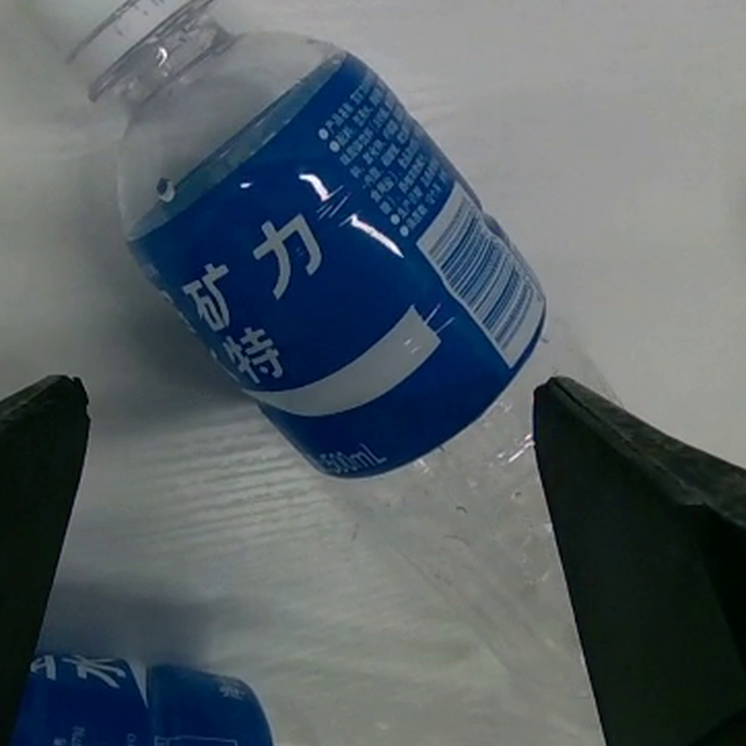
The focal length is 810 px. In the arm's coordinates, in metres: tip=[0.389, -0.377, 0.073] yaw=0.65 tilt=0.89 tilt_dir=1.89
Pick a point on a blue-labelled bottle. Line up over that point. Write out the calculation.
Blue-labelled bottle: pixel (316, 283)
Spot straight below the gripper: (310, 392)
Error right in the image: about -0.001 m
Error up in the image: about 0.021 m
Image right, in the arm's axes = (cos(yaw), sin(yaw)) = (cos(0.65), sin(0.65)) = (0.796, 0.605)
Image up, in the arm's axes = (-sin(yaw), cos(yaw)) = (-0.605, 0.796)
Move = error right * image right + error up * image up = -0.001 * (0.796, 0.605) + 0.021 * (-0.605, 0.796) = (-0.014, 0.016) m
New position = tip + move = (0.389, -0.377) + (-0.014, 0.016) = (0.375, -0.361) m
Distance to move = sqrt((-0.014)^2 + 0.016^2) = 0.021 m
Lined up already (within 0.02 m)? 0.021 >= 0.02, so no
